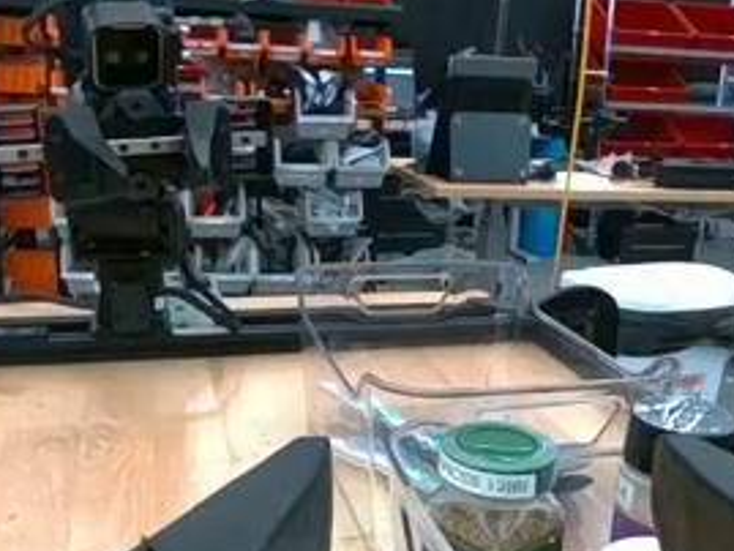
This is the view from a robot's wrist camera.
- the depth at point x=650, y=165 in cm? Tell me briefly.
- I'd say 267 centimeters.
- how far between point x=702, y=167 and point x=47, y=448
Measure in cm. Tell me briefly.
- They're about 245 centimeters apart.
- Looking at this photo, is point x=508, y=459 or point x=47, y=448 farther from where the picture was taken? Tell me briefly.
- My answer is point x=47, y=448.
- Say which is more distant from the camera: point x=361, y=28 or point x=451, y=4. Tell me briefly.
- Point x=451, y=4 sits farther back.
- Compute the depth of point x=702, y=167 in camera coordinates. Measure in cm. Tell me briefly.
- The depth is 265 centimeters.
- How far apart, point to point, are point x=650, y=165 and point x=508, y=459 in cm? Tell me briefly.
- Looks like 252 centimeters.
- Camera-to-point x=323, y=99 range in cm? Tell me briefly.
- Maybe 233 centimeters.
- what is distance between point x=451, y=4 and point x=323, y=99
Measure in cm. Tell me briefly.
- Roughly 308 centimeters in a straight line.
